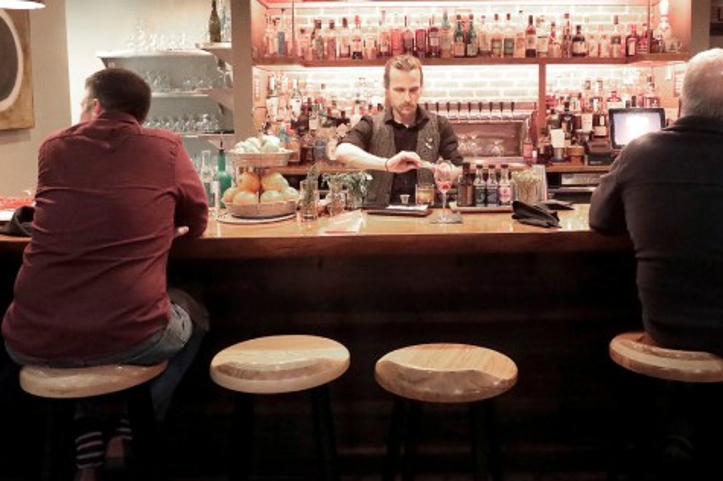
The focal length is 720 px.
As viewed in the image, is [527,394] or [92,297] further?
[527,394]

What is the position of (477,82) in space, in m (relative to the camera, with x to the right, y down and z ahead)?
(0.98, -1.33, 5.92)

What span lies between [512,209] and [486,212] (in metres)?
0.14

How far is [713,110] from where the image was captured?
2137 millimetres

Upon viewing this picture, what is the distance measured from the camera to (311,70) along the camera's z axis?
6035 millimetres

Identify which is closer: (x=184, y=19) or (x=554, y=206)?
(x=554, y=206)

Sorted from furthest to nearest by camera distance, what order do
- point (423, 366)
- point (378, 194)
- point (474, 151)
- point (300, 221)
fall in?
point (474, 151) → point (378, 194) → point (300, 221) → point (423, 366)

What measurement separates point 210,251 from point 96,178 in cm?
54

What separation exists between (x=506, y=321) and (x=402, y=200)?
0.73 meters

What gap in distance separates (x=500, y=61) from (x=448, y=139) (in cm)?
153

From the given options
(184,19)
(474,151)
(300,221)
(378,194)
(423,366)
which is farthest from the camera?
(184,19)

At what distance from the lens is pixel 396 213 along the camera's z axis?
9.79ft

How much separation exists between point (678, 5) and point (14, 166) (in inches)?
210

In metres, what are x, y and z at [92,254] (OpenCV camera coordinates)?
(-0.78, 0.04, 2.14)

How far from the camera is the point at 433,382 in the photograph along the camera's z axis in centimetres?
201

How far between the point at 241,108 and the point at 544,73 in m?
2.48

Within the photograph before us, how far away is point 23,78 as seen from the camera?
5.51m

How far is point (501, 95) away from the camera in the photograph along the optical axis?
5935 millimetres

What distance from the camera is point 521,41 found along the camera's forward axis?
5675 mm

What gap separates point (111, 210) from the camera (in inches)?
84.2

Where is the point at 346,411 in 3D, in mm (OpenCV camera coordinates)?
(-55, 681, 2959)

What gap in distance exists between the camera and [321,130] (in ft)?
18.9

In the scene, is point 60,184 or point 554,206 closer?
point 60,184
